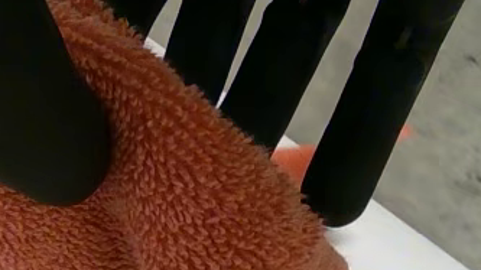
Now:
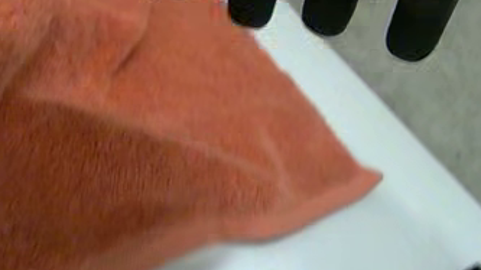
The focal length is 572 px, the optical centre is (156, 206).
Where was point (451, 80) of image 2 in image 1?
out of view
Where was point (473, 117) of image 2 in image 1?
out of view
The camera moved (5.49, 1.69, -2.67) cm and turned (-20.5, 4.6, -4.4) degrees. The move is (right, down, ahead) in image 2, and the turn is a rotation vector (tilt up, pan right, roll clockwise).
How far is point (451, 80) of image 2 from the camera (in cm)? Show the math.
Match in image 1: out of view, so can't triangulate
Depth ≈ 57.0 cm
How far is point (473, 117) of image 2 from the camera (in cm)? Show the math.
Match in image 1: out of view, so can't triangulate
Depth ≈ 57.5 cm
